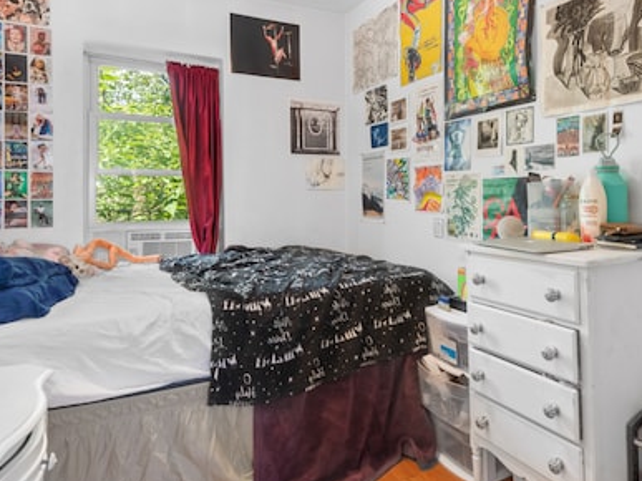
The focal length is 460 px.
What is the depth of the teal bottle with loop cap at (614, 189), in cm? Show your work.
Edges: (607, 156), (622, 223)
True size ≈ 25.3 cm
Apparent size = sqrt((622 - 607)^2 + (223 - 156)^2) = 69 px
Depth = focal length * true size / apparent size = 460 * 25.3 / 69 = 168.7 cm
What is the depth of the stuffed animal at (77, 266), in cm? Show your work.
Edges: (62, 250), (92, 276)
True size ≈ 20.6 cm
Apparent size = sqrt((92 - 62)^2 + (276 - 250)^2) = 40 px
Depth = focal length * true size / apparent size = 460 * 20.6 / 40 = 236.9 cm
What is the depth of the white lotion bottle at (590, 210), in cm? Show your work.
Edges: (592, 169), (592, 242)
True size ≈ 26.2 cm
Apparent size = 242 - 169 = 73 px
Depth = focal length * true size / apparent size = 460 * 26.2 / 73 = 165.1 cm
